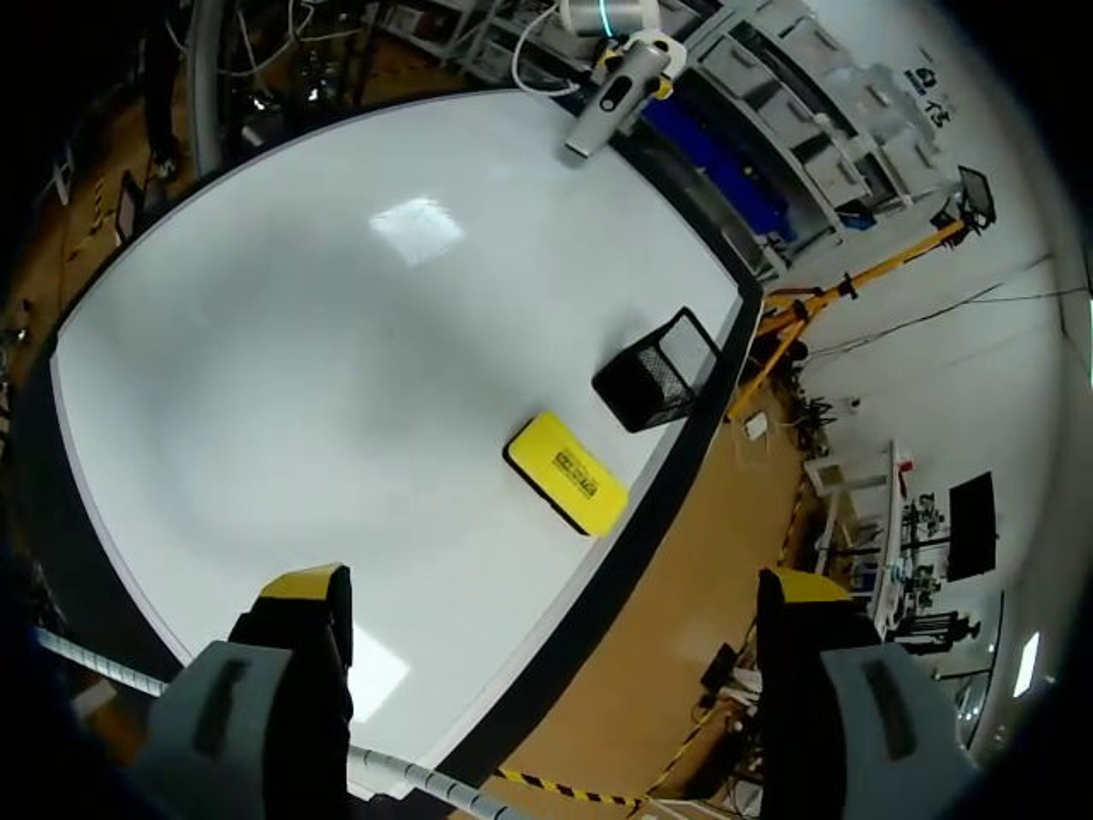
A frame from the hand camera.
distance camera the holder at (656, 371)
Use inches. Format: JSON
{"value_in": 11.4}

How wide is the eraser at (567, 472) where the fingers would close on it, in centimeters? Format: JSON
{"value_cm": 5.2}

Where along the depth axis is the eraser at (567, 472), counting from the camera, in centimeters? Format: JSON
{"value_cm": 28.8}

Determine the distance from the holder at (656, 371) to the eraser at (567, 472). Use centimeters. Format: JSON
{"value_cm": 11.1}

